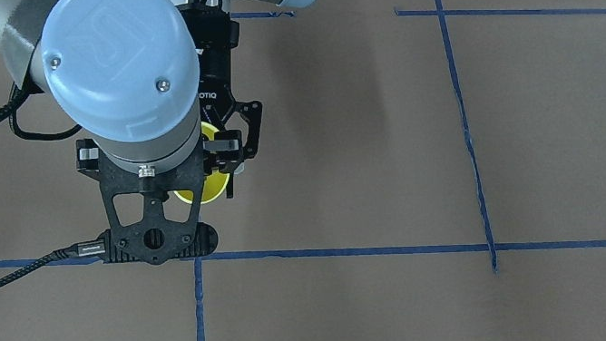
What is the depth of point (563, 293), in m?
0.83
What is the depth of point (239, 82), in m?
0.95
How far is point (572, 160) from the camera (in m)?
0.92
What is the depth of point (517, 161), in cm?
91.8
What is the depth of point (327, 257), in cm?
84.2
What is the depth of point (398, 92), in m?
0.96
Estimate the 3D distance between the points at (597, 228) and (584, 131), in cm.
15.5
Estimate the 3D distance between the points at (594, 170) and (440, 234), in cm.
26.4
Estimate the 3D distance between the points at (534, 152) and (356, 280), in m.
0.34
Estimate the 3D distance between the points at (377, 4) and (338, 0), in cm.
6.4
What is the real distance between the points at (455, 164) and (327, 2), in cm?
33.5
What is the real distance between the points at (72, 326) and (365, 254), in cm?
39.3
